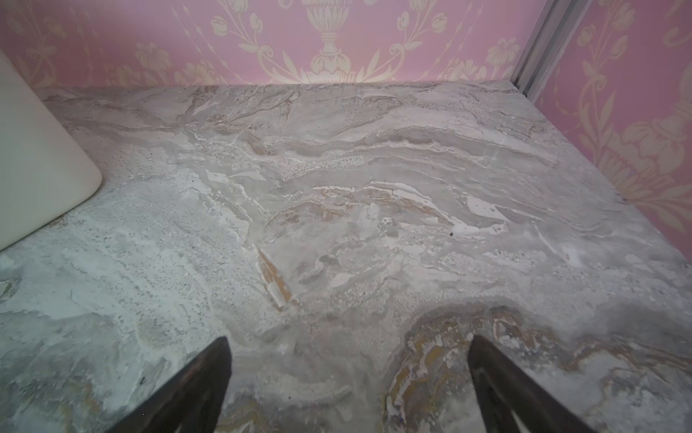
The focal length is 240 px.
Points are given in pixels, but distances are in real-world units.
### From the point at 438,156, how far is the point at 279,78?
roughly 29.6 cm

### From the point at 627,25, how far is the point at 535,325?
roughly 35.2 cm

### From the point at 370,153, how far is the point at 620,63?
roughly 31.0 cm

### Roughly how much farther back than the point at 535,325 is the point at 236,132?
roughly 13.5 cm

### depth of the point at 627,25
roughly 27.6 cm

